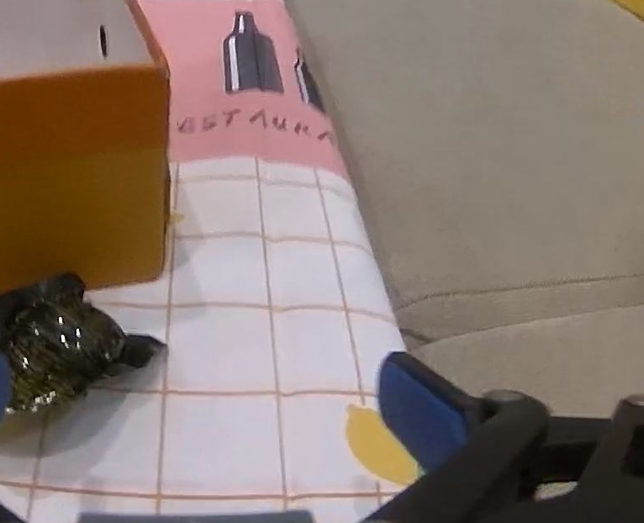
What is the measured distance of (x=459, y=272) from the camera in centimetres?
36.9

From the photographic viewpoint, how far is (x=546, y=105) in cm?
53.2

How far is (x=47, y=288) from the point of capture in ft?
0.806

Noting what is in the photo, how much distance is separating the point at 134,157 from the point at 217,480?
0.436 ft

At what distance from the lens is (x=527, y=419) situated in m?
0.091

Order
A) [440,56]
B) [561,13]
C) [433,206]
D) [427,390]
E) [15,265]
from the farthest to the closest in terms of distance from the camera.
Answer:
1. [561,13]
2. [440,56]
3. [433,206]
4. [15,265]
5. [427,390]

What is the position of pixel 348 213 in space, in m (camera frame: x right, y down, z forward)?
(0.016, -0.028, 0.371)

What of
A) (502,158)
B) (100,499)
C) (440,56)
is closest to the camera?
(100,499)

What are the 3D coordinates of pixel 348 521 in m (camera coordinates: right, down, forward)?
(0.014, 0.100, 0.230)

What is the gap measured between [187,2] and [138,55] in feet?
1.081

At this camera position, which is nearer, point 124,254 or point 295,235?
point 124,254

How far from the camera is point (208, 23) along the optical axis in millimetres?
530

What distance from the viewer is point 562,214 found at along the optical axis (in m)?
0.422

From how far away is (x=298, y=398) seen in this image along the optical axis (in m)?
0.267

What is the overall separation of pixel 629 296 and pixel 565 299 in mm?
51

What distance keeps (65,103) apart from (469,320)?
0.238m

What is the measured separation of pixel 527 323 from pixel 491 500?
0.962 ft

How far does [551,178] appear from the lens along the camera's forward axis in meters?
0.451

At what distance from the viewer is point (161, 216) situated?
27.3cm

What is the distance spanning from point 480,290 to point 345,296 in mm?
93

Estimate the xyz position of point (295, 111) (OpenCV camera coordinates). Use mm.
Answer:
(-17, -105, 436)

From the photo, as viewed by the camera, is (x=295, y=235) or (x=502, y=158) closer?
(x=295, y=235)

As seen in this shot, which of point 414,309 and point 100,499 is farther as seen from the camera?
point 414,309
